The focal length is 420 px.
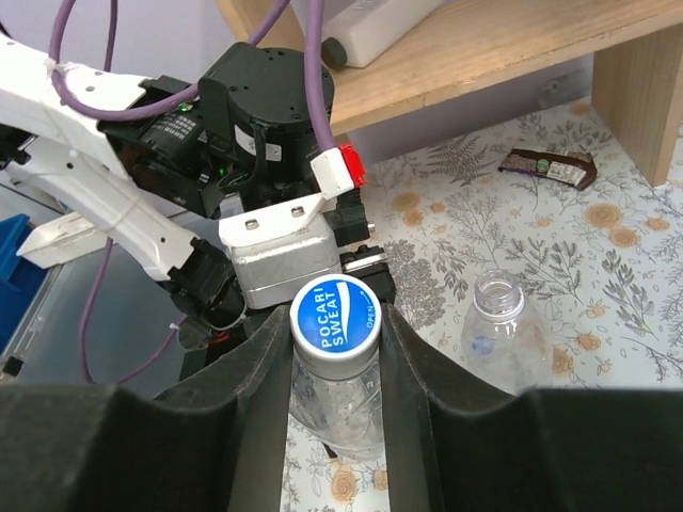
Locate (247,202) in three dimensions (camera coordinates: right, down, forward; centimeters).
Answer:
(-6.2, -3.8, 27.5)

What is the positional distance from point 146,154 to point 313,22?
6.41 inches

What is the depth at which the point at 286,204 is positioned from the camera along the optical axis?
18.3cm

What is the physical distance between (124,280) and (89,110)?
1.971 feet

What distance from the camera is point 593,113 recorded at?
62.2 cm

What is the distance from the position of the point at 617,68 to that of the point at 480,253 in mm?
289

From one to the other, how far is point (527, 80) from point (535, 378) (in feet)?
1.839

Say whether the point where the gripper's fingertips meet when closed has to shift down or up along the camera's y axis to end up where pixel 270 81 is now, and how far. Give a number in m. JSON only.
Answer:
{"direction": "up", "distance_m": 0.112}

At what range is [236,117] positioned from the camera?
22.0cm

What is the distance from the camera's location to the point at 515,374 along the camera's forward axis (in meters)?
0.294

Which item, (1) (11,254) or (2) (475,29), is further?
(1) (11,254)

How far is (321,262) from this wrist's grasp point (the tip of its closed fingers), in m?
0.027

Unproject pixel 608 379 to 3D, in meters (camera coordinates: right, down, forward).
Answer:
(0.255, 0.113, 0.396)

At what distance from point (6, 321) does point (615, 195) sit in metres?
1.160

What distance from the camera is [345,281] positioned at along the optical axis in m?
0.135

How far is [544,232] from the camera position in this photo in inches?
20.66

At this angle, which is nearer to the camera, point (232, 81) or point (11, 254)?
point (232, 81)

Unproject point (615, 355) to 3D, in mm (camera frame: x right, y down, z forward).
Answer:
(268, 93, 407)

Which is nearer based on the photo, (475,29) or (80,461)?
(80,461)

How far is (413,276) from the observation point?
0.557 meters

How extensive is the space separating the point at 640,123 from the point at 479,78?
0.240 meters

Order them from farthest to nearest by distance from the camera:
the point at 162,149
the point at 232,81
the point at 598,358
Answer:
1. the point at 598,358
2. the point at 162,149
3. the point at 232,81

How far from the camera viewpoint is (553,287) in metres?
0.475

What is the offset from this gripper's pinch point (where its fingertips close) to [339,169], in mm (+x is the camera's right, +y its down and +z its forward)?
(1, -56, 21)

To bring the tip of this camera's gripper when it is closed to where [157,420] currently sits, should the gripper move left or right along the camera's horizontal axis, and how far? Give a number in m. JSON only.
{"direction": "left", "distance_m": 0.017}

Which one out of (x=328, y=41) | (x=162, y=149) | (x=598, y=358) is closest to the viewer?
(x=162, y=149)

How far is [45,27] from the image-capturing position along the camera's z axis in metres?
0.619
